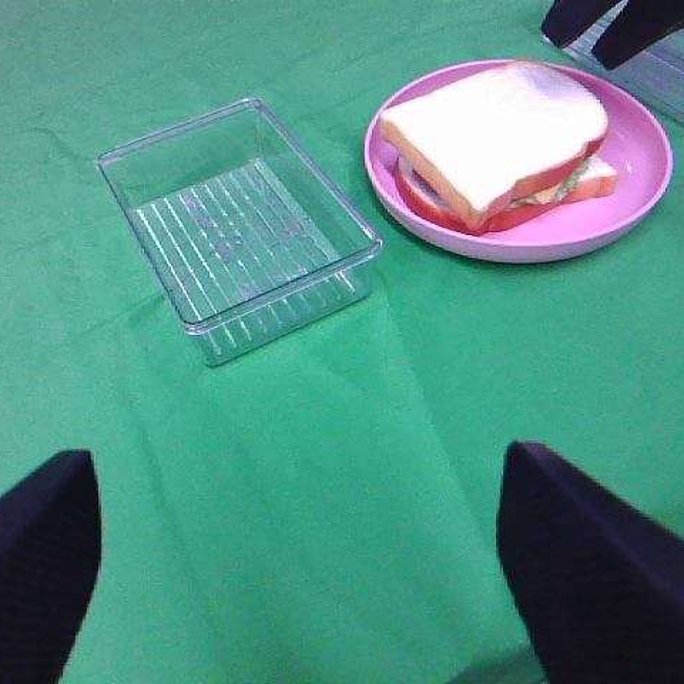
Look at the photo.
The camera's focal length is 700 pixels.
[request] Does a 30 cm opening suffice to grasp the bread slice @ column 500, row 134 across its width? (yes/no)
[reply] Yes
[request] distance the bread slice @ column 500, row 134 and the plate @ column 576, row 228
[reply] ~8.3 cm
